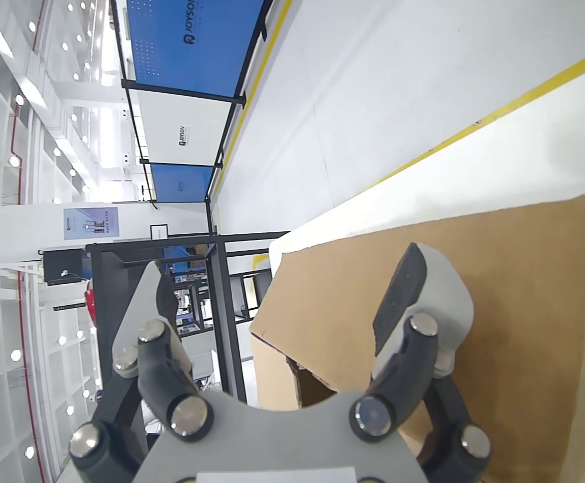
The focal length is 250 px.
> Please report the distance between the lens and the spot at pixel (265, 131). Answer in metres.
2.265 m
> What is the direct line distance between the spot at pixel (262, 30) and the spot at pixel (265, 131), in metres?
0.831 m
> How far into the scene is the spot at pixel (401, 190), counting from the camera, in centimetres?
27.2 cm
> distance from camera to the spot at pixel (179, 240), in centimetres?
70.9 cm
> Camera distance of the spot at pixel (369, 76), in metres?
1.129 m
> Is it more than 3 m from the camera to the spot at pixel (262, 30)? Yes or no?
no
